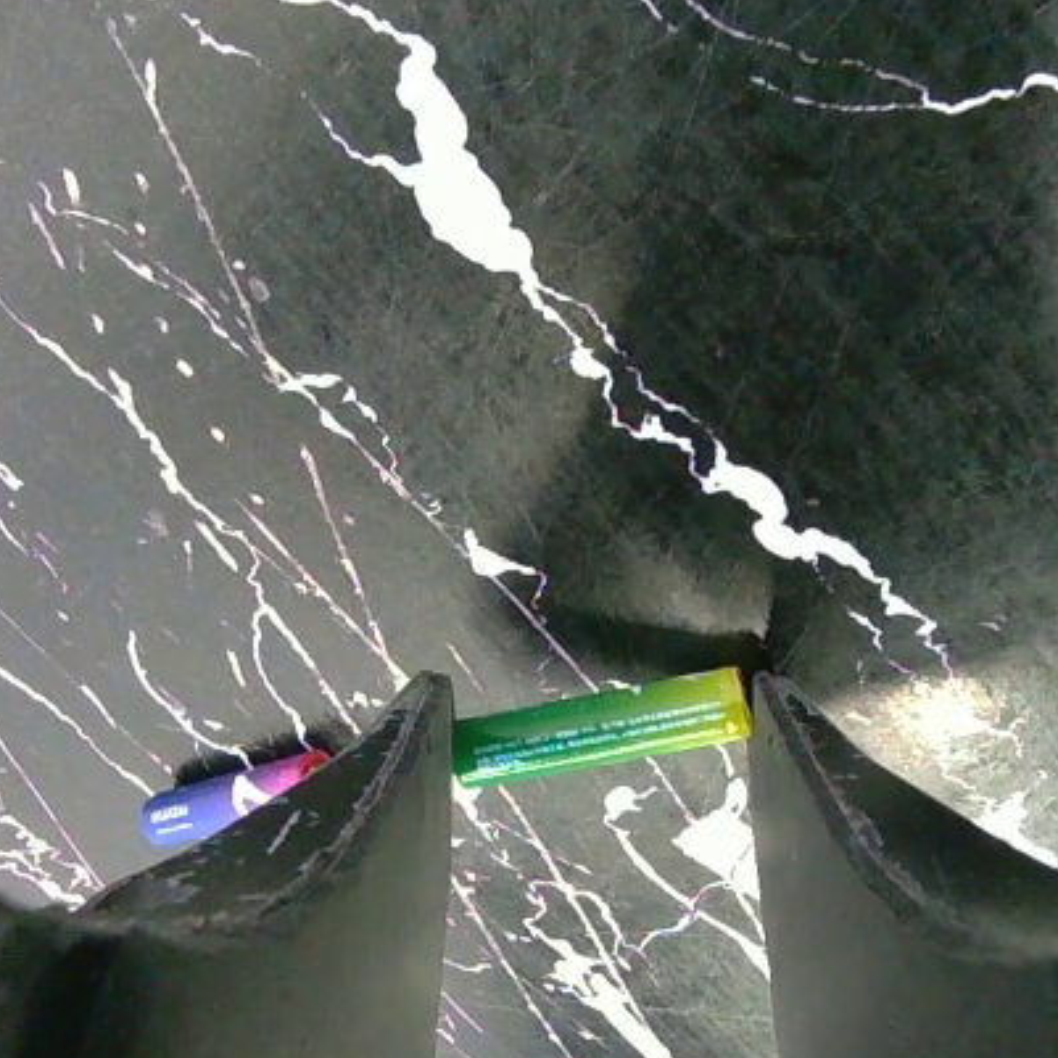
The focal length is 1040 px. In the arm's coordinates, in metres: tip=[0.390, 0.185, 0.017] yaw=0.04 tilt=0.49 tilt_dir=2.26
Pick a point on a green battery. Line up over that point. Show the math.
Green battery: pixel (687, 711)
Spot straight below the gripper: (612, 710)
Offset right in the picture ≈ 0.011 m
Offset up in the picture ≈ 0.002 m
Picture right, in the arm's axes = (cos(yaw), sin(yaw)) = (cos(0.04), sin(0.04)) = (0.999, 0.040)
Picture up, in the arm's axes = (-sin(yaw), cos(yaw)) = (-0.040, 0.999)
Move = offset right · picture right + offset up · picture up = 0.011 · (0.999, 0.040) + 0.002 · (-0.040, 0.999) = (0.011, 0.002) m
Goal = tip + move = (0.390, 0.185) + (0.011, 0.002) = (0.401, 0.187) m
Length of the move = √(0.011² + 0.002²) = 0.011 m
Lined up before moving (within 0.02 m)? 0.011 < 0.02, so yes
